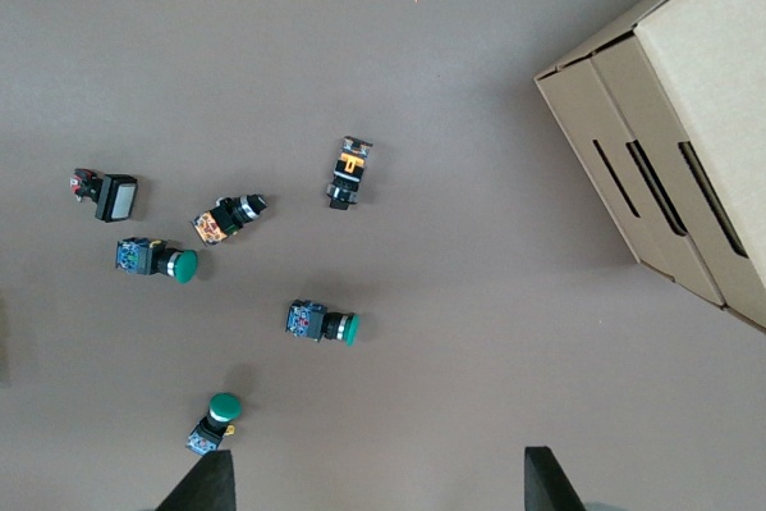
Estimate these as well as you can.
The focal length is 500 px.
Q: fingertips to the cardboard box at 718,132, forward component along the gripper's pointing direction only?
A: 14.1 cm
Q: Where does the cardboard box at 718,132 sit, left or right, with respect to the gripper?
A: Right
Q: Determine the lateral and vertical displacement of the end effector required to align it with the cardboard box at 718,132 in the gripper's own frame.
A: Right by 19.3 cm / up by 12.9 cm
